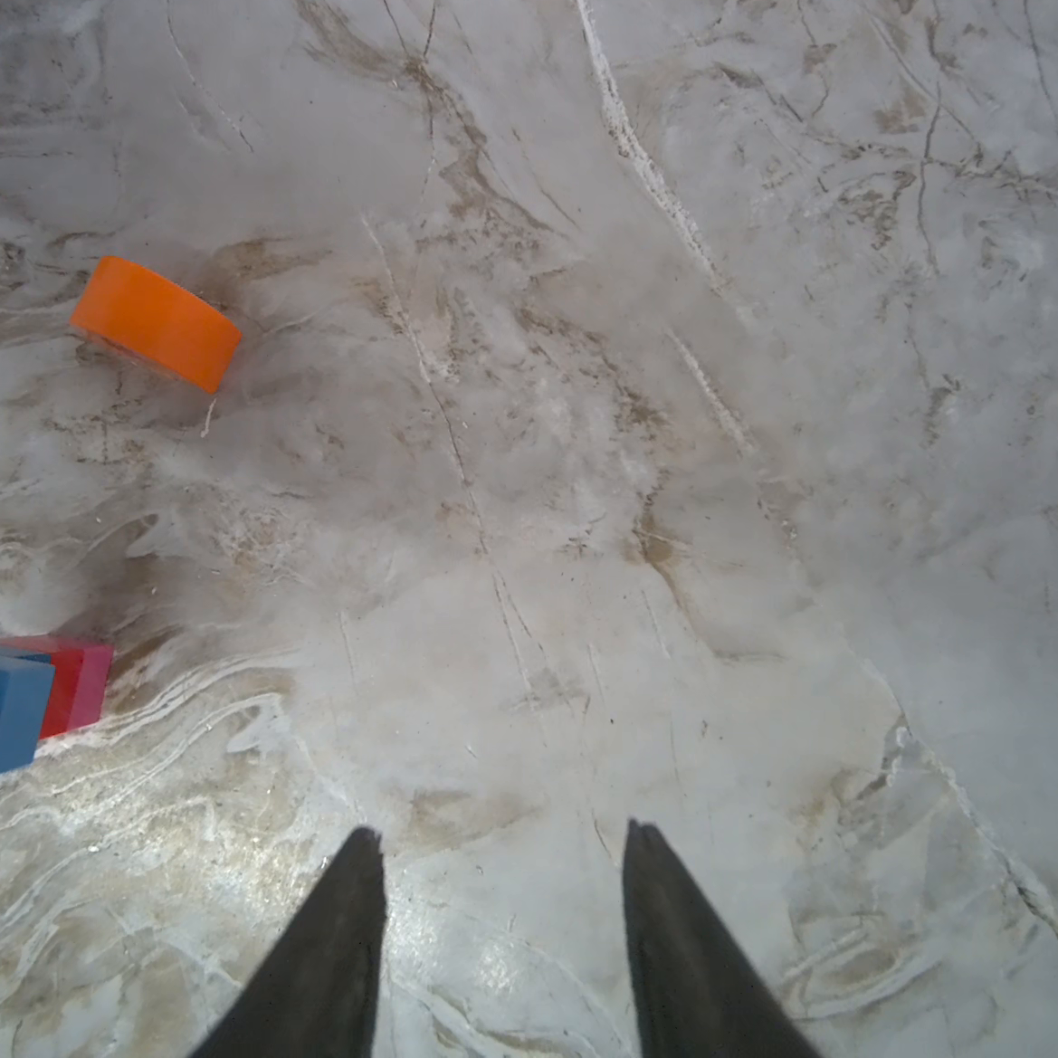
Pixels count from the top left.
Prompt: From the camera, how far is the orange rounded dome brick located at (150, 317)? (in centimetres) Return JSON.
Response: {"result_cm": 25.6}

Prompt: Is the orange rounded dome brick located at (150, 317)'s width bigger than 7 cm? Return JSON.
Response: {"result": false}

